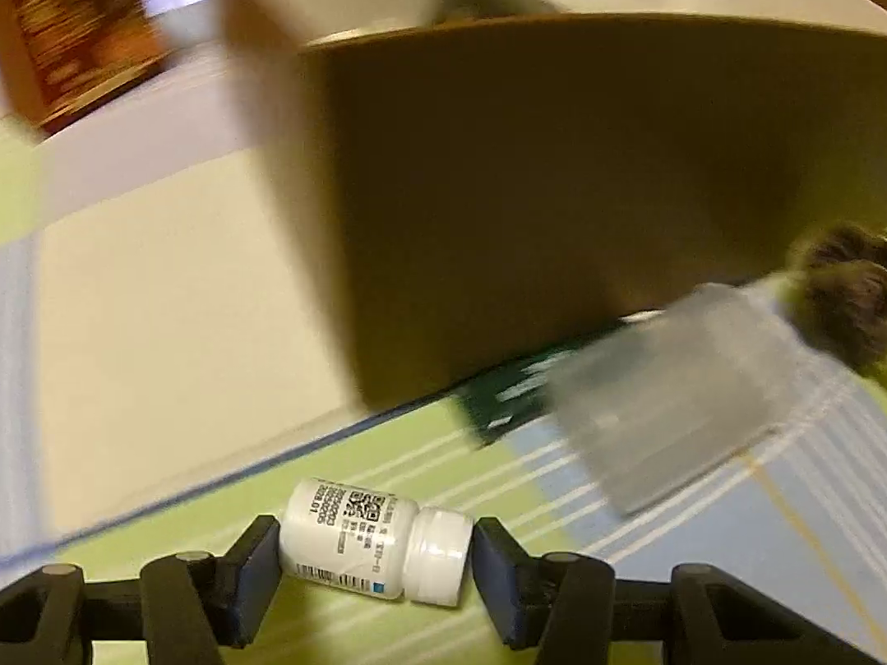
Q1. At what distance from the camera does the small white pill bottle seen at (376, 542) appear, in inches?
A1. Somewhere near 5.6 inches.

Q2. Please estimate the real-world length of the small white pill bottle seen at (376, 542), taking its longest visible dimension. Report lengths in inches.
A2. Estimated 1.8 inches.

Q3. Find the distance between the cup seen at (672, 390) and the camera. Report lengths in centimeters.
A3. It's 17.0 centimeters away.

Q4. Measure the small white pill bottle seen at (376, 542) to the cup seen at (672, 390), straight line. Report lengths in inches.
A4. Straight line: 3.9 inches.

